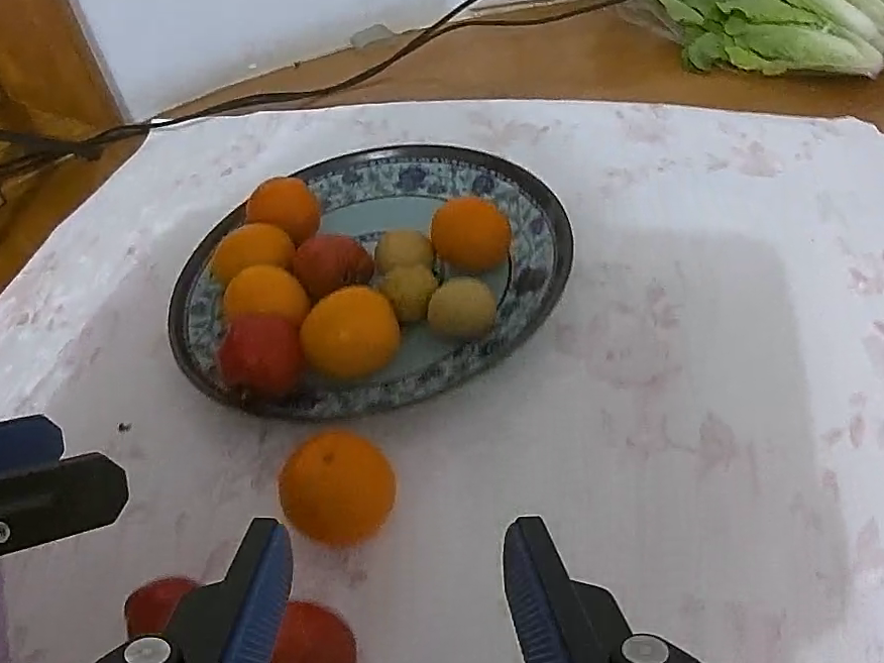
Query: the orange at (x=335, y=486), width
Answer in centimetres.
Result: 3 cm
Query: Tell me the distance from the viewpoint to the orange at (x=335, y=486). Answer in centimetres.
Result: 18 cm
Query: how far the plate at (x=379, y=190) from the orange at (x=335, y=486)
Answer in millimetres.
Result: 185 mm
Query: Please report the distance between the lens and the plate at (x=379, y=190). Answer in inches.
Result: 12 in
